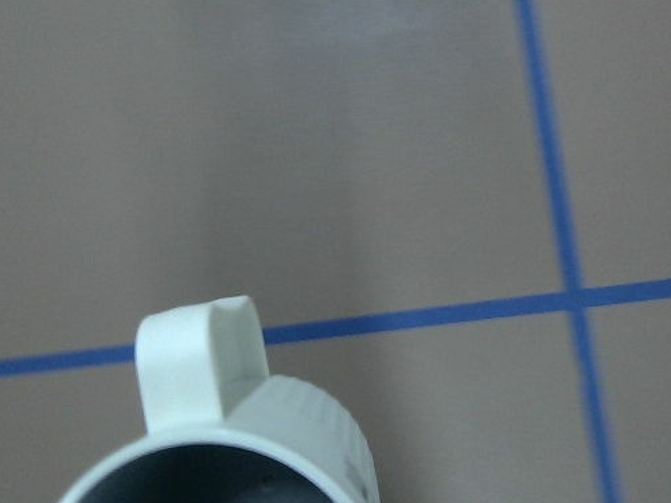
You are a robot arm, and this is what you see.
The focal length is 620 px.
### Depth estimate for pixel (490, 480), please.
0.338 meters

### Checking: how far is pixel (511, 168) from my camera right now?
0.336 meters

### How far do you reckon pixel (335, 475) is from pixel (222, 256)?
0.190 meters

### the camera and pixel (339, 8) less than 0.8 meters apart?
Yes

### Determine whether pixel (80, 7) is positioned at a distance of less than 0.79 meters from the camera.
Yes

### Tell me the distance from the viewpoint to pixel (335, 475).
0.188 meters

